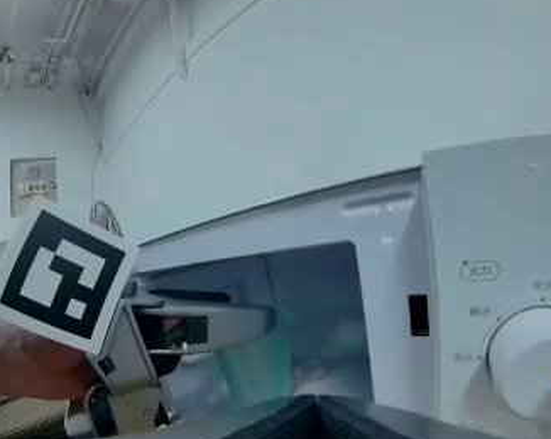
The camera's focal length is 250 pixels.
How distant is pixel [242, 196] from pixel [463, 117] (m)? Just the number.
0.869

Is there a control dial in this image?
Yes

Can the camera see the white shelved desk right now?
No

